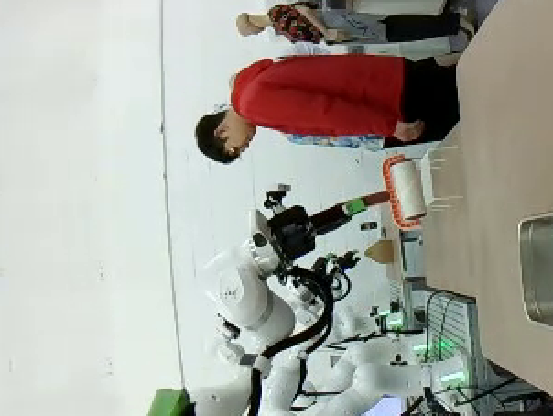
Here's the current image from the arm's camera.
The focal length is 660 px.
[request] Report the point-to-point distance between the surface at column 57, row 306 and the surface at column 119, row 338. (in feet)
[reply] Around 1.9 feet
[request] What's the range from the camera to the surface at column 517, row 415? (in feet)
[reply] Around 6.9 feet
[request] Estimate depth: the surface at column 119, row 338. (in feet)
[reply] Around 17.0 feet
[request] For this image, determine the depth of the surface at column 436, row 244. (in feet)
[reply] Around 9.0 feet
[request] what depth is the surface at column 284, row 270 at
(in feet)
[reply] Around 4.0 feet
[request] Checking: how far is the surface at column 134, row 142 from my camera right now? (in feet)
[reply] Around 17.7 feet
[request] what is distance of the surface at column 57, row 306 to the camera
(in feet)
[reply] Around 17.0 feet
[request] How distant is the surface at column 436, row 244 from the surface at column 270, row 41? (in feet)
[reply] Around 10.9 feet
